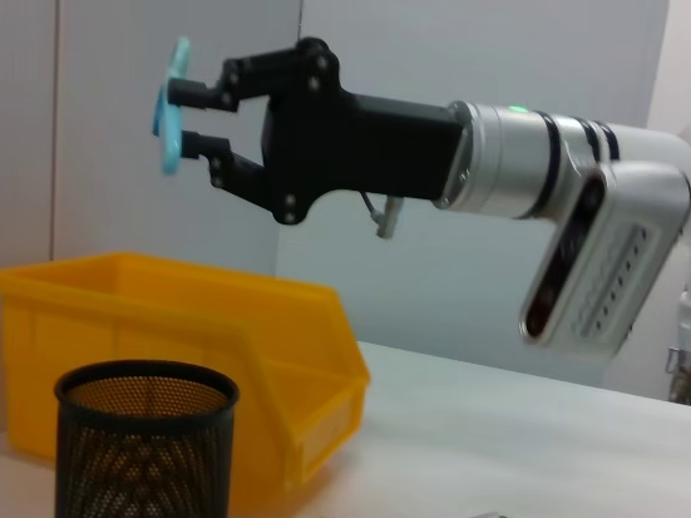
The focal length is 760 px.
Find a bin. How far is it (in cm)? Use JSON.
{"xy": [277, 335], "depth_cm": 54.9}
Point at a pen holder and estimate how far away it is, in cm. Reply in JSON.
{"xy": [144, 444], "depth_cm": 31.4}
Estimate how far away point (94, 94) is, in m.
0.577
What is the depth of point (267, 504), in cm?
43.4
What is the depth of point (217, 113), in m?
0.749
